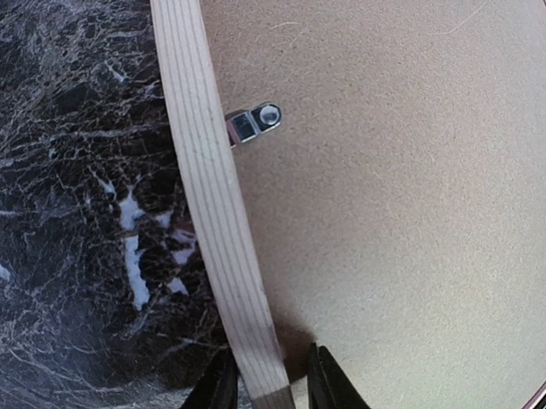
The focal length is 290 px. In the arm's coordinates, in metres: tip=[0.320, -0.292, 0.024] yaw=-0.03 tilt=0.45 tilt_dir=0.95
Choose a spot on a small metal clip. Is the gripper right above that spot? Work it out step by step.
Small metal clip: at (257, 121)
Going straight down, the gripper lands at: (272, 360)
Error right in the image: about -0.003 m
Error up in the image: about 0.080 m
Image right, in the arm's axes = (cos(yaw), sin(yaw)) = (cos(-0.03), sin(-0.03)) = (1.000, -0.030)
Image up, in the arm's axes = (-sin(yaw), cos(yaw)) = (0.030, 1.000)
Move = error right * image right + error up * image up = -0.003 * (1.000, -0.030) + 0.080 * (0.030, 1.000) = (-0.001, 0.080) m
Target = tip + move = (0.320, -0.292) + (-0.001, 0.080) = (0.319, -0.212) m
Distance to move = sqrt((-0.001)^2 + 0.080^2) = 0.080 m
Lined up (within 0.02 m)? 0.080 >= 0.02, so no
